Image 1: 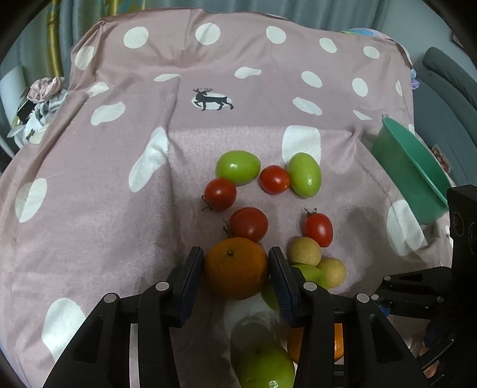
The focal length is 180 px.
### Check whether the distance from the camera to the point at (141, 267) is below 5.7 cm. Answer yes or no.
No

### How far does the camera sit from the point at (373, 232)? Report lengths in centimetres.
16.6

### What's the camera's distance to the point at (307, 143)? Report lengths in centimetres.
21.8

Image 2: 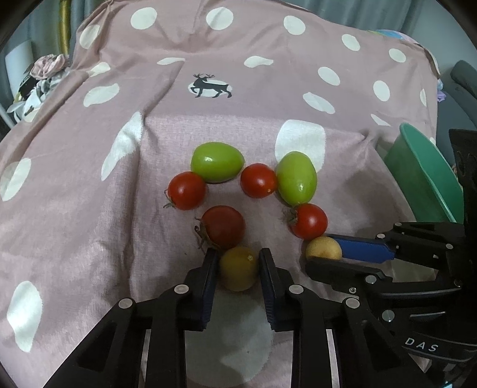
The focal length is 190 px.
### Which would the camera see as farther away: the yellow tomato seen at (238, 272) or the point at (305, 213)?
point at (305, 213)

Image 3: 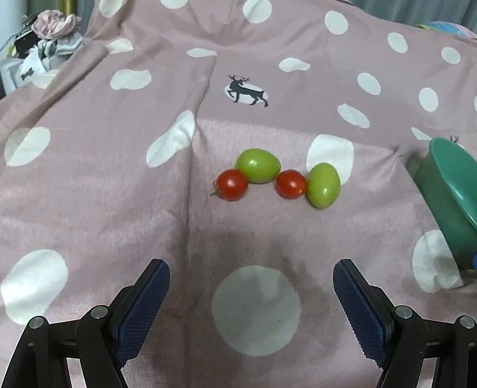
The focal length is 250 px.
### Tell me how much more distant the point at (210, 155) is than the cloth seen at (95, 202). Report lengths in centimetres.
5.1

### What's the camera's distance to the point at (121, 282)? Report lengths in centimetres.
13.2

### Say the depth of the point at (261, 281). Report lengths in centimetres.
17.9

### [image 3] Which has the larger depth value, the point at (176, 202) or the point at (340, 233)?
point at (340, 233)

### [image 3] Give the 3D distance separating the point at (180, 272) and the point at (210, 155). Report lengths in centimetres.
12.9

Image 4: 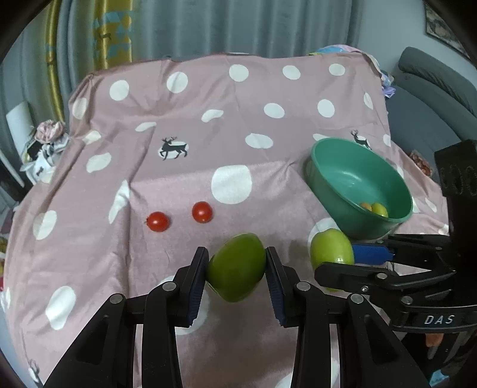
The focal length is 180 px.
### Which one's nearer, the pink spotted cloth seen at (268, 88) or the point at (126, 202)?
point at (126, 202)

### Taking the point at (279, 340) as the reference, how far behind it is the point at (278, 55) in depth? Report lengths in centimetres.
66.8

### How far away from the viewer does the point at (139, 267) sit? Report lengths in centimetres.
19.2

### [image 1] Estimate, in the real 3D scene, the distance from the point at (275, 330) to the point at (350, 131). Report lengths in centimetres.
28.2

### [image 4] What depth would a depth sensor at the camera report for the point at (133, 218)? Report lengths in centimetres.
23.0

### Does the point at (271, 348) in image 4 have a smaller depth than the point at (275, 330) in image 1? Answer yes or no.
No

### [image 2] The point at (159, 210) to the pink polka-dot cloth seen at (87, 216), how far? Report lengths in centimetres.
6.5

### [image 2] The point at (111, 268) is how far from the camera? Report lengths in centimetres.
8.2

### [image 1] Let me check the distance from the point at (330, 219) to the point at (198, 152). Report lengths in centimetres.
15.3

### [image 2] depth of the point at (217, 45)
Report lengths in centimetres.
35.6

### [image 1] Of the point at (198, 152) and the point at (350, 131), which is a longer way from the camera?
point at (350, 131)

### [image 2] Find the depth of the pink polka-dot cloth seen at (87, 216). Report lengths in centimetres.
11.5

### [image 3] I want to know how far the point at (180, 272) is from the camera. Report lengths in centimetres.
15.3

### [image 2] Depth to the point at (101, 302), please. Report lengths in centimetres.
6.7

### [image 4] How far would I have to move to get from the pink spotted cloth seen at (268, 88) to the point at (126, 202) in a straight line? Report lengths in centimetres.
54.8

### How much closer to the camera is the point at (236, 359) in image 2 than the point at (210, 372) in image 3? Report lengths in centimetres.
4.2

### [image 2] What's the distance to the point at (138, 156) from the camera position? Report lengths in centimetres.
13.9

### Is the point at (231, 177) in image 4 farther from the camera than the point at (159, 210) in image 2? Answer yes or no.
Yes

